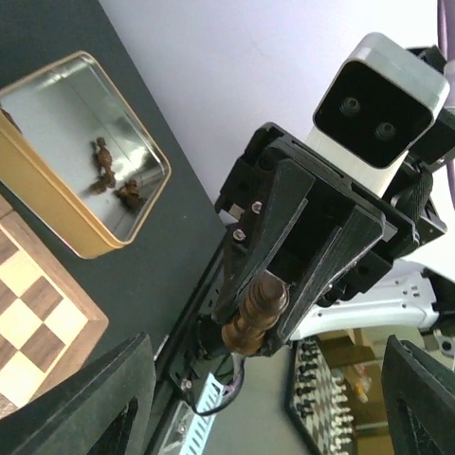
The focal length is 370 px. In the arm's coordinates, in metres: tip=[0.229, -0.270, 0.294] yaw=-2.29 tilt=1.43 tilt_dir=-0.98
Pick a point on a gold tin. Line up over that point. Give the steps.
Gold tin: at (27, 191)
Where the gripper would land: left of the picture
Error right in the picture: about -0.004 m
Error up in the picture: about 0.234 m
Picture right, in the arm's axes = (cos(yaw), sin(yaw)) = (cos(-2.29), sin(-2.29)) = (-0.659, -0.752)
Picture up, in the arm's axes = (-sin(yaw), cos(yaw)) = (0.752, -0.659)
Move = error right * picture right + error up * picture up = -0.004 * (-0.659, -0.752) + 0.234 * (0.752, -0.659) = (0.179, -0.151) m
New position = tip + move = (0.229, -0.270) + (0.179, -0.151) = (0.408, -0.421) m
Distance to move = sqrt(0.179^2 + (-0.151)^2) = 0.234 m
Lined up before the move (within 0.02 m)? 0.234 >= 0.02, so no
